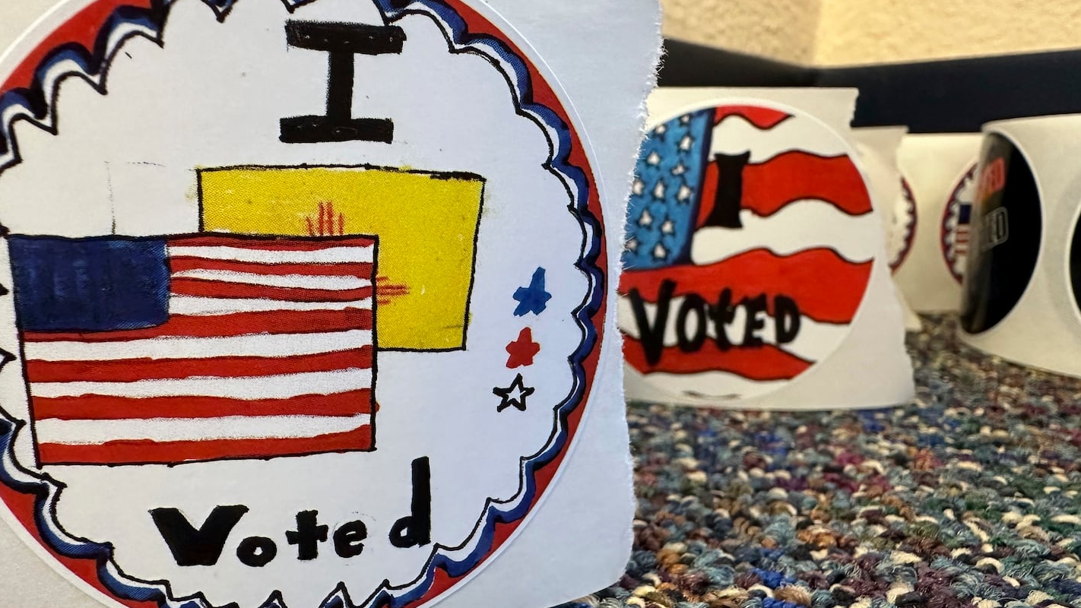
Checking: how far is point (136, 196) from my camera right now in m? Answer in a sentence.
The depth is 0.111 metres.
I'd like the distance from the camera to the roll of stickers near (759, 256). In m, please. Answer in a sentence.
The depth is 0.191 metres.
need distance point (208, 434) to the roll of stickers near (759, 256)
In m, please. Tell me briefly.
Around 0.111 metres, point to point.
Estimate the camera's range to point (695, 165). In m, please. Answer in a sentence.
I'd say 0.191 metres.
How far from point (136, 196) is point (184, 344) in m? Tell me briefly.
Straight line: 0.017 metres.
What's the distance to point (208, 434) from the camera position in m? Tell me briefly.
Roughly 0.116 metres from the viewpoint.
